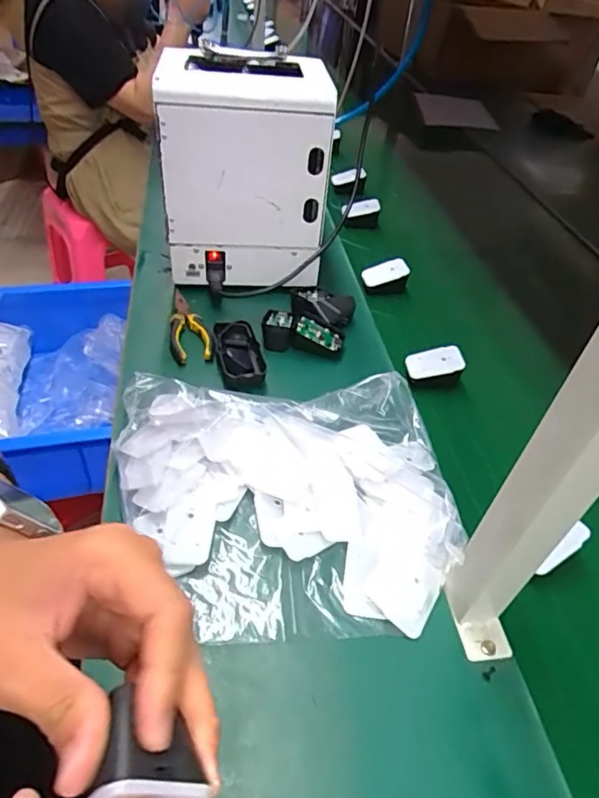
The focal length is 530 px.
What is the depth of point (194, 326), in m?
0.703
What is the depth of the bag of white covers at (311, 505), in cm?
51.6
